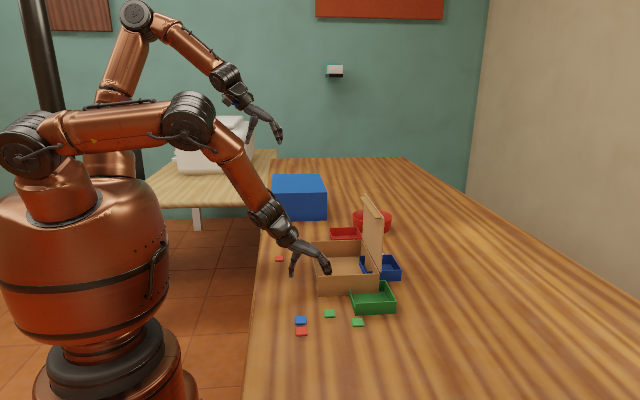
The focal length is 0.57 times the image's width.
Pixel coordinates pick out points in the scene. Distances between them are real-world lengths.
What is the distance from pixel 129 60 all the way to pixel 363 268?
2.953 feet

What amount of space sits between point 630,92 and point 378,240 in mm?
2017

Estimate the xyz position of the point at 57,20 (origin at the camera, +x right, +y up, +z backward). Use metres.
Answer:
(-2.142, 1.465, -3.036)

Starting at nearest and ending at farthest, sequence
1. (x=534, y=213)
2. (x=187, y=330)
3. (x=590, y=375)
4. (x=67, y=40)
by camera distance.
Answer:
1. (x=590, y=375)
2. (x=187, y=330)
3. (x=534, y=213)
4. (x=67, y=40)

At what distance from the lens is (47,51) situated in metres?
0.859

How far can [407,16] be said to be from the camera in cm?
329.6

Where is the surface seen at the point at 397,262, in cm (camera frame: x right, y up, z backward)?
(23.9, -19.3, -114.9)

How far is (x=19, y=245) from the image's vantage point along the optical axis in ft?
2.712

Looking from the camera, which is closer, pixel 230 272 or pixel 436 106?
pixel 230 272

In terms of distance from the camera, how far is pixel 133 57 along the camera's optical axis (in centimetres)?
107.3

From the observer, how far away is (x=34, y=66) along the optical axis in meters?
0.857

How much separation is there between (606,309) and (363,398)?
68.6cm

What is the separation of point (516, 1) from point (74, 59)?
371.5cm

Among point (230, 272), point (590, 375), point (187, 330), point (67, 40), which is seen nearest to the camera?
point (590, 375)

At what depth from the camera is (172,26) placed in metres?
1.071

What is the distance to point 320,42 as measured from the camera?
3.344m

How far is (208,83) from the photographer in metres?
3.353

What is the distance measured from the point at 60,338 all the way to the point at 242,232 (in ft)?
8.160

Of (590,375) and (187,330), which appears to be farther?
(187,330)

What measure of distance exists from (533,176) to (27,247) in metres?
3.069

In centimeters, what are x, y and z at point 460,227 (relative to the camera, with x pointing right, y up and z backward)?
(54.0, -10.6, -143.1)

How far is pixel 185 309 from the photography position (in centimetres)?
224.0

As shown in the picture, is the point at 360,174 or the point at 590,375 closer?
the point at 590,375
